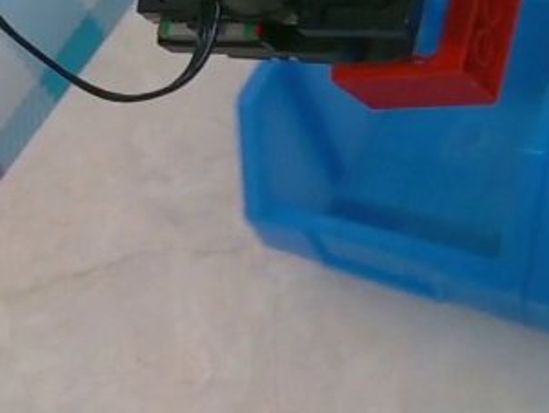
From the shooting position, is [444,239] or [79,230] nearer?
[444,239]

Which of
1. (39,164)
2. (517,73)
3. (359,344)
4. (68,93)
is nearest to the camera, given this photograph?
(359,344)

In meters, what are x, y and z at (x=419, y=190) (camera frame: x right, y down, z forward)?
(0.084, -0.008, 0.433)

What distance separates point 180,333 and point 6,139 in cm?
32.9

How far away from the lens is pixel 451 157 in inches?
17.27

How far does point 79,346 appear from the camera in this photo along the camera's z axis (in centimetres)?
45.8

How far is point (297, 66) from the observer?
1.277ft

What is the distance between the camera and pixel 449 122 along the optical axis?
453 mm

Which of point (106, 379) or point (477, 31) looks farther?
point (106, 379)

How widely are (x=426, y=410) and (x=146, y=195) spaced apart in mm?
254

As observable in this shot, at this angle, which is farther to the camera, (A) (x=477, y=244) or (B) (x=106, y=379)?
(B) (x=106, y=379)

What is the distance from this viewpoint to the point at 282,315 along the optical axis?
0.420m

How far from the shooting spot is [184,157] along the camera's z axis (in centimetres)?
52.2

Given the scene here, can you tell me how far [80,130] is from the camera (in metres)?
0.584

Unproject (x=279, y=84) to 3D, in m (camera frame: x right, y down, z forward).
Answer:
(0.001, -0.062, 0.379)

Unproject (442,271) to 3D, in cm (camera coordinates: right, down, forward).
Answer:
(7.8, 3.2, 34.5)

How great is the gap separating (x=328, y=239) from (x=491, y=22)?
0.132 m

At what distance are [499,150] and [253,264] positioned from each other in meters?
0.157

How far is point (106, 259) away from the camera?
1.619ft

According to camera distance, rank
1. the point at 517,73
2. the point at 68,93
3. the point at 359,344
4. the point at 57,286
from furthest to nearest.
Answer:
1. the point at 68,93
2. the point at 57,286
3. the point at 517,73
4. the point at 359,344

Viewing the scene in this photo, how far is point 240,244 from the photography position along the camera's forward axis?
1.509ft

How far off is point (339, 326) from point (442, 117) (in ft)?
0.483

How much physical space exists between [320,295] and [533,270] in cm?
13.5
